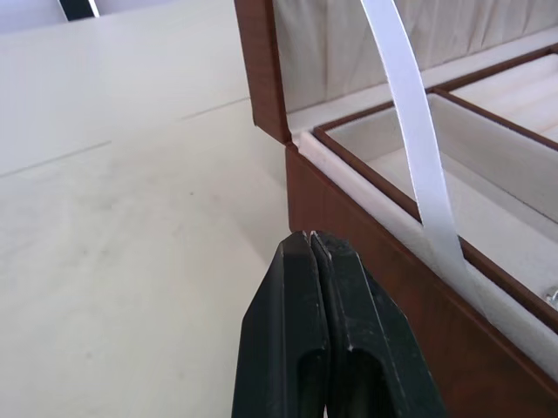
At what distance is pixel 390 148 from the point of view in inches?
6.36

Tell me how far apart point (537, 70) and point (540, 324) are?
0.544 feet

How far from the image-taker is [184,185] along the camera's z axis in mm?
208

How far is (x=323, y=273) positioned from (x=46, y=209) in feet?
0.63

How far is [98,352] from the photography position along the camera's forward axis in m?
0.14

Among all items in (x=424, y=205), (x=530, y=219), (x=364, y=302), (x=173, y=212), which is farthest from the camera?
(x=173, y=212)

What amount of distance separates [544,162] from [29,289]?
9.29 inches

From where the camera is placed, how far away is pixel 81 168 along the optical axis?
223 mm

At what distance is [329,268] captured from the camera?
0.238ft

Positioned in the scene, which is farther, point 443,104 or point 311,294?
point 443,104

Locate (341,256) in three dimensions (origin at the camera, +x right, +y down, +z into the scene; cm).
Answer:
(1.4, 1.1, 7.6)

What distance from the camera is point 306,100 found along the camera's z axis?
153 millimetres

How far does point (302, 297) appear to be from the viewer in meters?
0.07

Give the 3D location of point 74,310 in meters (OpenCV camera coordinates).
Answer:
(-0.093, 0.046, 0.154)

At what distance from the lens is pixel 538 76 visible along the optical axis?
17.9cm

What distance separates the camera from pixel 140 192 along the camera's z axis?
8.07 inches

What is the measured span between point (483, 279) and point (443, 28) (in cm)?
14.5

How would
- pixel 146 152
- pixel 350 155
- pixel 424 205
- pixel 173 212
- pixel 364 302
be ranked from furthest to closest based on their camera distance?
pixel 146 152 → pixel 173 212 → pixel 350 155 → pixel 424 205 → pixel 364 302

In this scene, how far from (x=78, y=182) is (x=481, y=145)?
227 millimetres

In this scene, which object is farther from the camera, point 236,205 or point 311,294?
point 236,205

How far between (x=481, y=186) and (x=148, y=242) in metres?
0.17

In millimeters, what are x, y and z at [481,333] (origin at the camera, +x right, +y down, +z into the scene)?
(51, 31, 86)

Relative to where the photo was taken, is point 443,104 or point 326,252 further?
point 443,104
